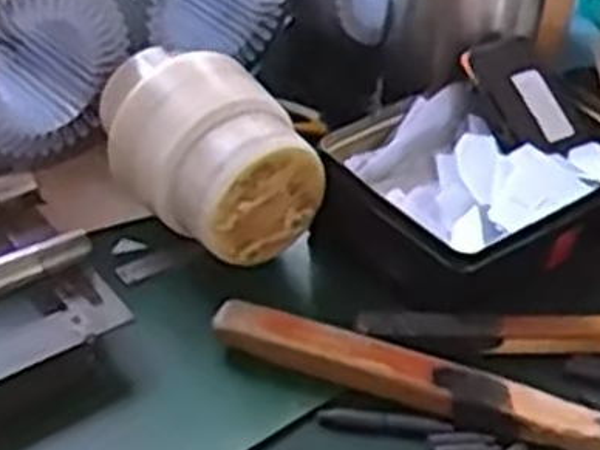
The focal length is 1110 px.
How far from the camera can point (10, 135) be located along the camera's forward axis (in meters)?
0.78

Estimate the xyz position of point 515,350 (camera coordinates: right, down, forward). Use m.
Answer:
(0.132, 0.077, 0.683)

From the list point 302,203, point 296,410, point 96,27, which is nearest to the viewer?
point 296,410

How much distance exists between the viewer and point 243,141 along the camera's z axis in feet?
2.22

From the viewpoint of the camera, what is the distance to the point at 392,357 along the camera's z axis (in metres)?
0.65

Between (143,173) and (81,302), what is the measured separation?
90 mm

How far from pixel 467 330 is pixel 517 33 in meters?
0.29

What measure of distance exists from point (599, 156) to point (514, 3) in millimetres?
148

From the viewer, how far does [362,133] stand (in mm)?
770

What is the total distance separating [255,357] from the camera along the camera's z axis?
0.66m

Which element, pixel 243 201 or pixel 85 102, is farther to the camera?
pixel 85 102

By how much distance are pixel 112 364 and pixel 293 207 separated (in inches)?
5.99

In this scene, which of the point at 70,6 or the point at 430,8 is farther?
the point at 430,8

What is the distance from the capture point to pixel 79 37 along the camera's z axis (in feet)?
2.57

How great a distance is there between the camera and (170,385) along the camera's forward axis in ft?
2.14

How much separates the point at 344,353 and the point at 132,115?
0.21 metres

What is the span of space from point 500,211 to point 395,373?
14.0 cm

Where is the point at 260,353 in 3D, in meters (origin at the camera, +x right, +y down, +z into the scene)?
(-0.023, 0.076, 0.658)

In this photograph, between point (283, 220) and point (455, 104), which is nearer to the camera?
point (283, 220)

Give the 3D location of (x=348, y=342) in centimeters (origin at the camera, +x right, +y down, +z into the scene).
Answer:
(2.9, 6.9, 65.4)

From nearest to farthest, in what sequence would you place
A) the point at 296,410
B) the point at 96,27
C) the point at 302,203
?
the point at 296,410
the point at 302,203
the point at 96,27

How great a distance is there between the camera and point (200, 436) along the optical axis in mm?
623

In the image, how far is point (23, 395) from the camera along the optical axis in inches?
24.49
